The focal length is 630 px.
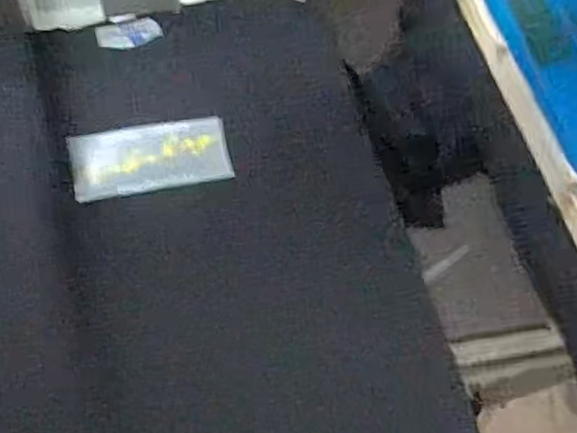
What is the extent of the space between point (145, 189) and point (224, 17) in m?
0.23

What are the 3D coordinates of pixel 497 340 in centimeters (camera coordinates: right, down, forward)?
(20.4, 12.7, 68.1)

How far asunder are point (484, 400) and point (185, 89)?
1.01 m

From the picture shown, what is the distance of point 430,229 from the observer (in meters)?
0.69

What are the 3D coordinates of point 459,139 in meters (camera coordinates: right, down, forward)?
(0.168, -0.077, 0.692)

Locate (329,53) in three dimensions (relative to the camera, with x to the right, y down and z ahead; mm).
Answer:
(36, -166, 672)

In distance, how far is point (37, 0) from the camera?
2.471 ft

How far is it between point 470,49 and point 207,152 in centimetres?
32.2

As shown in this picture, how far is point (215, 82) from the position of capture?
0.67 meters

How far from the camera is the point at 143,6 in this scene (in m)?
0.81

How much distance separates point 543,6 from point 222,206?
0.35m

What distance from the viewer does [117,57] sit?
2.112 ft

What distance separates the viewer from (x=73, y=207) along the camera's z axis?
0.54 m

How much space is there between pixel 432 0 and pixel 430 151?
188mm

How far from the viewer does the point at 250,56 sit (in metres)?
0.67

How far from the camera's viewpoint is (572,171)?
1.918ft

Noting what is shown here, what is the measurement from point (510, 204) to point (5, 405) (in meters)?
0.51

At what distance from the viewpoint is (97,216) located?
1.780 feet
